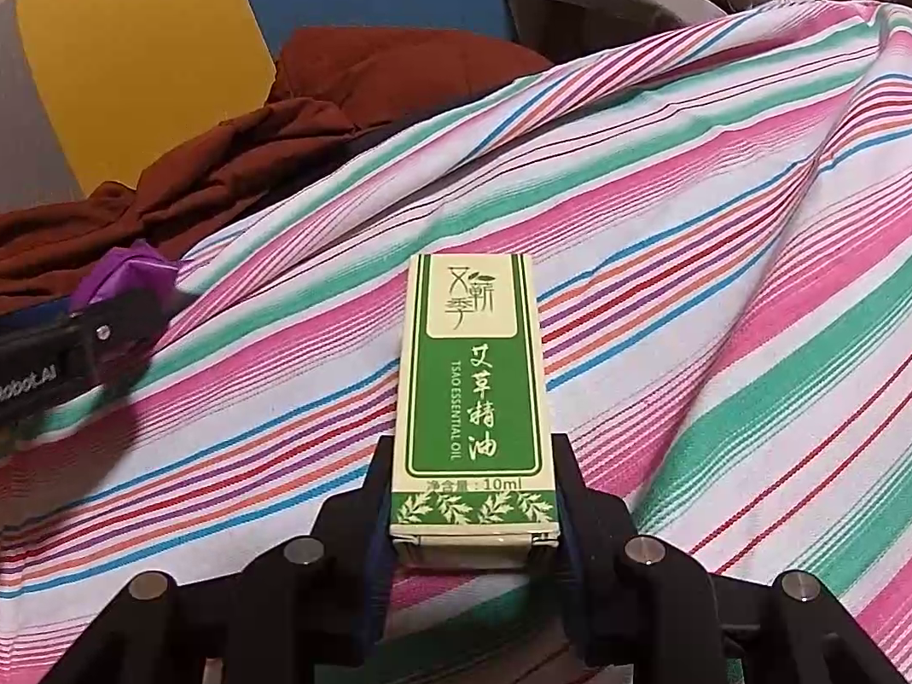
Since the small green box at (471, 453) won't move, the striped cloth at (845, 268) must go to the left in the image to meet it.
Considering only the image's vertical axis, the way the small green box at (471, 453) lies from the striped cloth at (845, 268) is down.
